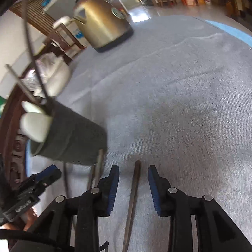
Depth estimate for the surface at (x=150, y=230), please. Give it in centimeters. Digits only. 10.5
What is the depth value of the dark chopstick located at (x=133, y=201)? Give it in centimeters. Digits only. 13.1
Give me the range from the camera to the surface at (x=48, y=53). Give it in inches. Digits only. 13.2
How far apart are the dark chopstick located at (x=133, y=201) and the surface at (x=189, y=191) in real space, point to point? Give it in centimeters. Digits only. 7.2
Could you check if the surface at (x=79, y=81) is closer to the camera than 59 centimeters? yes
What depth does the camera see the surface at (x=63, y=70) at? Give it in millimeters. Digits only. 369
